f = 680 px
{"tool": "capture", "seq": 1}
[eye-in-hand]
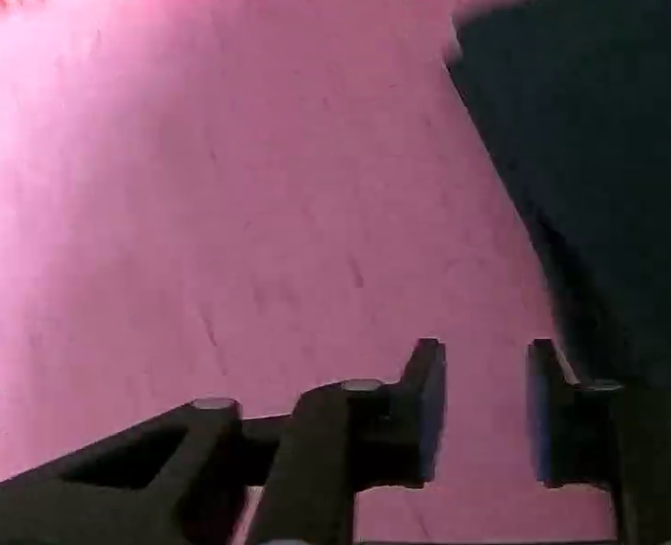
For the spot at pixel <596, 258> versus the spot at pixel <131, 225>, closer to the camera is the spot at pixel <596, 258>.
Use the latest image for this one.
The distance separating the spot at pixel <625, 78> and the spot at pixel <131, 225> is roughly 0.199 metres.
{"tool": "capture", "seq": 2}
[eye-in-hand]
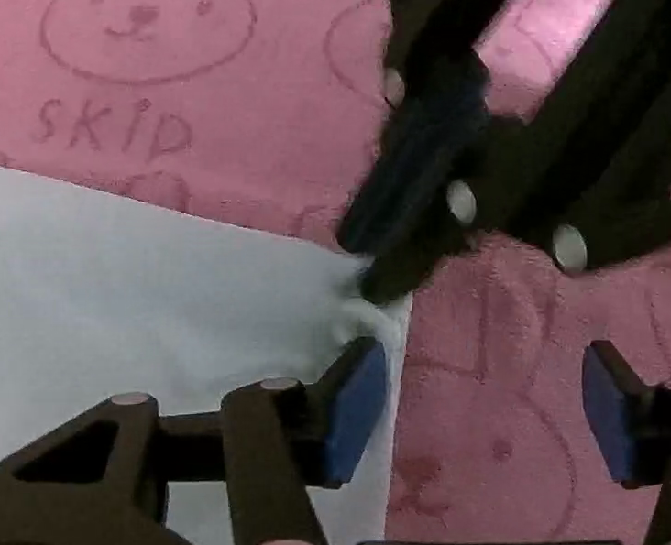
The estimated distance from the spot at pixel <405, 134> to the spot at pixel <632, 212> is 0.047 metres.
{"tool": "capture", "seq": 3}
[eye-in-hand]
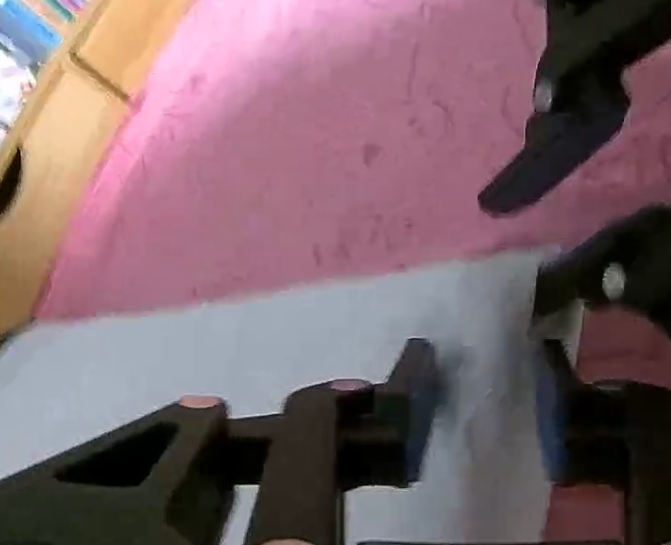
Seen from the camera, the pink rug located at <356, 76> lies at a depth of 0.286 metres.
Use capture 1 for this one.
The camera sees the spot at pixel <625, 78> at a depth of 0.226 metres.
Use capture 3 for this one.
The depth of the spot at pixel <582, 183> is 0.168 metres.
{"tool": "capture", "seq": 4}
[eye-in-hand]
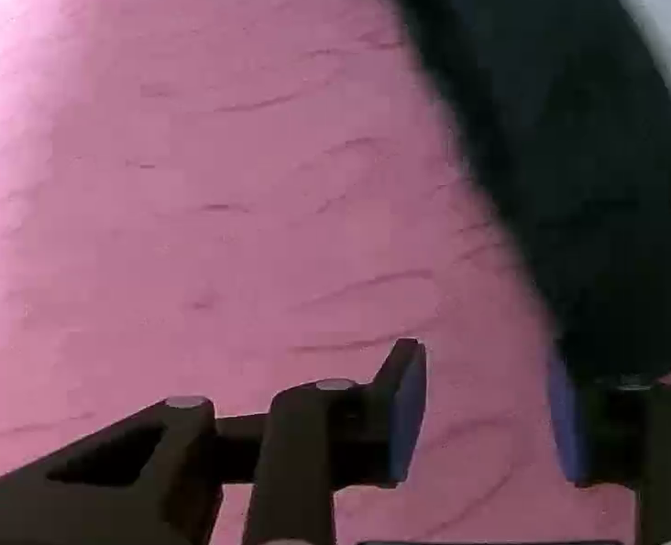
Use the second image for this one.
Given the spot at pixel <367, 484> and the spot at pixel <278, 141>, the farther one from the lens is the spot at pixel <278, 141>.
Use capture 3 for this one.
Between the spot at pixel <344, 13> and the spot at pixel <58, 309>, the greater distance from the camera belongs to the spot at pixel <58, 309>.
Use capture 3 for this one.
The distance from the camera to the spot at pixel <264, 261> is 0.265 metres.
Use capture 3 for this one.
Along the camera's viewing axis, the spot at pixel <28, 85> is 0.482 metres out.
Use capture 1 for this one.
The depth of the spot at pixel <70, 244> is 0.271 metres.
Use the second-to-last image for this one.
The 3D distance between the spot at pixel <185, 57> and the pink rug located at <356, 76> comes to 0.248 metres.
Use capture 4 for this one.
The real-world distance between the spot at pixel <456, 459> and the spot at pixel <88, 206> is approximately 0.135 metres.
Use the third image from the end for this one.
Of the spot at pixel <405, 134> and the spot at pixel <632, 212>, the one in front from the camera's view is the spot at pixel <632, 212>.
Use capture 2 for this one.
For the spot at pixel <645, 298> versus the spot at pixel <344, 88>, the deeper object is the spot at pixel <344, 88>.
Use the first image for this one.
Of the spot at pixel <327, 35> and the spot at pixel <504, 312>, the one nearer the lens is the spot at pixel <504, 312>.
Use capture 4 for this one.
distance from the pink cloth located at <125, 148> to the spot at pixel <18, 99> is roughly 0.070 metres
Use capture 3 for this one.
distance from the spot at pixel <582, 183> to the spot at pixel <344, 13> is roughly 0.205 metres
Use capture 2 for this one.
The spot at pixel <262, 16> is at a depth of 0.193 metres.
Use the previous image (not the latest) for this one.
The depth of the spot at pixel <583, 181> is 0.167 metres.
